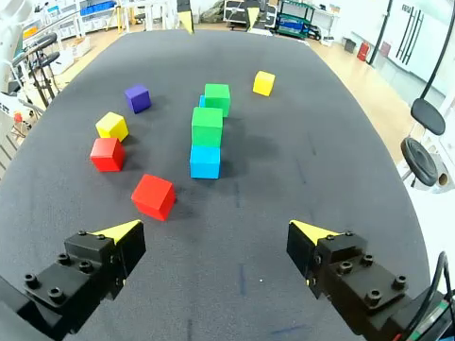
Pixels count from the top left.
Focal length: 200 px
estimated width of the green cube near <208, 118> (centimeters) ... 2.9
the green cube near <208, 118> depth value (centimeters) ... 19.4
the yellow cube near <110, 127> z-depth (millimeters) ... 218
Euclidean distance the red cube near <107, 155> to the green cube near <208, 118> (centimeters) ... 11.7
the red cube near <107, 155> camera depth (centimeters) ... 19.1
